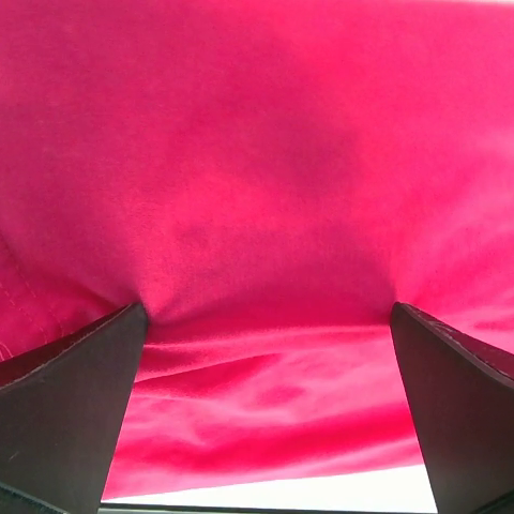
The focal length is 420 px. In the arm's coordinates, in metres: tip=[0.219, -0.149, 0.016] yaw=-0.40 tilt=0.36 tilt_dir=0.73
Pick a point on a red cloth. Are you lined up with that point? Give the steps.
Red cloth: at (269, 170)
Spot straight below the gripper: (260, 320)
Error right in the image ≈ 0.004 m
Error up in the image ≈ 0.053 m
Image right, in the arm's axes = (cos(yaw), sin(yaw)) = (cos(-0.40), sin(-0.40)) = (0.921, -0.389)
Image up, in the arm's axes = (-sin(yaw), cos(yaw)) = (0.389, 0.921)
Move = error right · image right + error up · image up = 0.004 · (0.921, -0.389) + 0.053 · (0.389, 0.921) = (0.024, 0.047) m
Goal = tip + move = (0.219, -0.149) + (0.024, 0.047) = (0.243, -0.102) m
Distance to move = √(0.024² + 0.047²) = 0.053 m
Lined up (within 0.02 m)? 0.053 ≥ 0.02, so no
